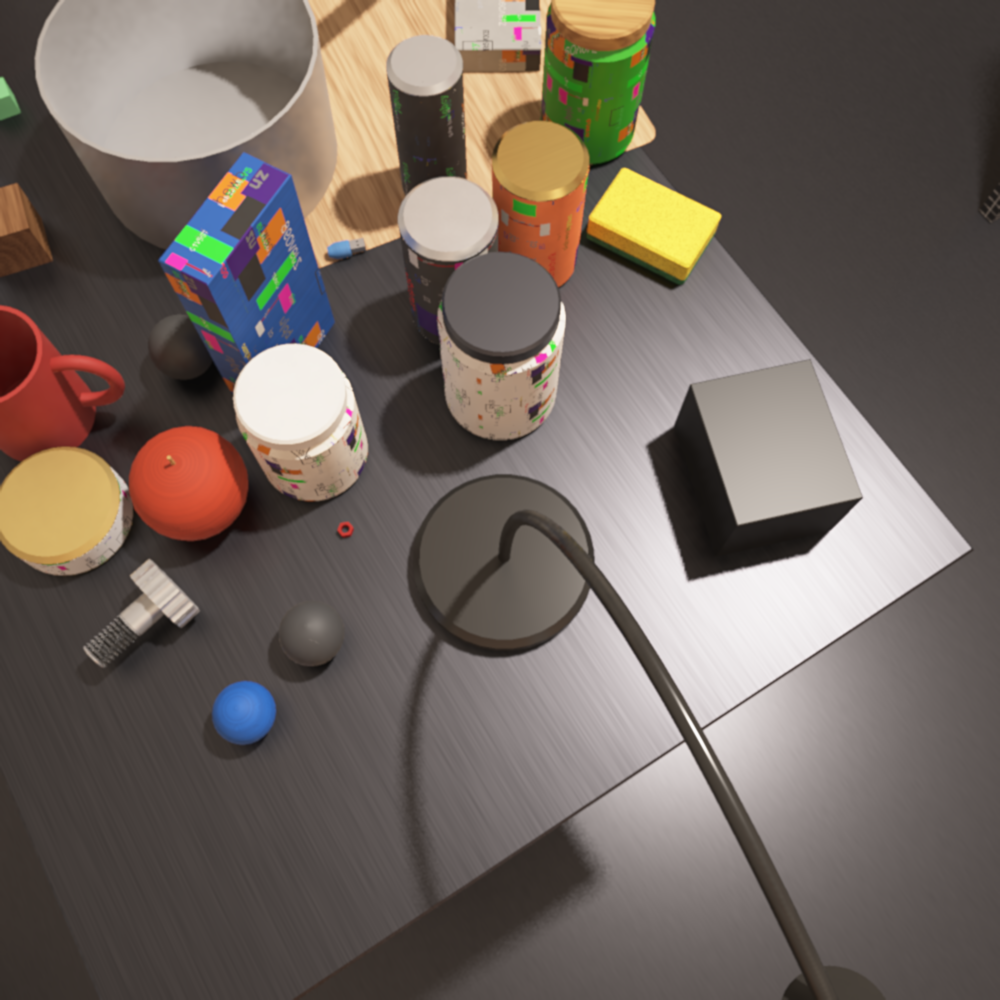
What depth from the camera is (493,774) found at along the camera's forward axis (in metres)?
0.650

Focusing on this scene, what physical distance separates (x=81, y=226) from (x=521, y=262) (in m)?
0.388

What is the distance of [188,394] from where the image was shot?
0.744 metres

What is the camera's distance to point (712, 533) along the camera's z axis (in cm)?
69.6

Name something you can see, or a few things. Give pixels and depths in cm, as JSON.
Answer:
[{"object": "can", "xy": [442, 240], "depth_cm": 64.8}, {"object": "plug", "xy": [345, 248], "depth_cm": 77.6}]

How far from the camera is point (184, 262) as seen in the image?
581 millimetres

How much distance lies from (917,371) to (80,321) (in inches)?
56.07

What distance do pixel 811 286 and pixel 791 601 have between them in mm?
1240

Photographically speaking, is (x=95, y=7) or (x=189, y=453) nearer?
(x=189, y=453)

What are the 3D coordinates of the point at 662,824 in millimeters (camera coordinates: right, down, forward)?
(239, 477, 1468)

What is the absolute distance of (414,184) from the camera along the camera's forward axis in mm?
772

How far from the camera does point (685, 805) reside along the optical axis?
1.478 m

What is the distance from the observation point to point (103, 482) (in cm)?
68.2

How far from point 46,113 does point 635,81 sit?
48.8 cm

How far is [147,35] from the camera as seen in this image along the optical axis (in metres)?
0.802

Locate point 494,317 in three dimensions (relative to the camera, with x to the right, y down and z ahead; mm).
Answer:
(-3, -114, 622)

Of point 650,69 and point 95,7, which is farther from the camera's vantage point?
point 650,69
